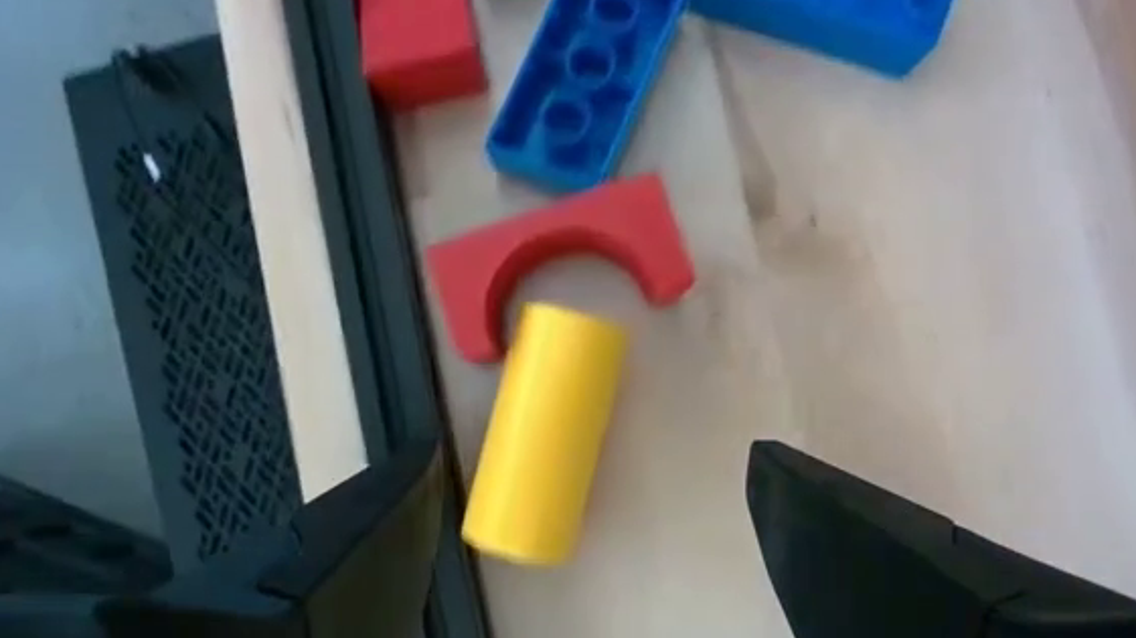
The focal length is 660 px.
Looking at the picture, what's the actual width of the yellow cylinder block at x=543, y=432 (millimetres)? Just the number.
29
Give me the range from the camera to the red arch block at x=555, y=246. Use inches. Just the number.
6.5
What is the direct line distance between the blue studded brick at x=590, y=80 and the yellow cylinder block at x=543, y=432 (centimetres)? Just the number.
9.2
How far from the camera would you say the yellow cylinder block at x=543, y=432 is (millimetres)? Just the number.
156
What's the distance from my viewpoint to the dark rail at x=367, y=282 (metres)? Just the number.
0.174
